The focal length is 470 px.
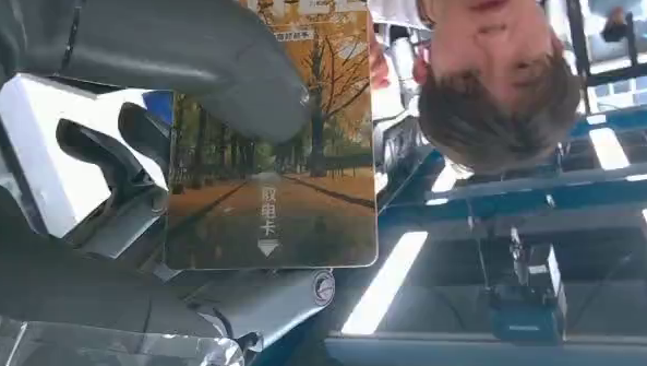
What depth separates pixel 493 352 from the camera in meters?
2.364

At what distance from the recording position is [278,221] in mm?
116

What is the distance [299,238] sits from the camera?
0.377 feet

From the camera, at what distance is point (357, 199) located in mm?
117

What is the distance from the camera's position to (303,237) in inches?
4.52

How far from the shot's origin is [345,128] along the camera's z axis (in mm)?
119

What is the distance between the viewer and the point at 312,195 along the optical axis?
0.382 ft

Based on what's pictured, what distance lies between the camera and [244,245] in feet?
0.377

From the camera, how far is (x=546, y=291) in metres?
1.910
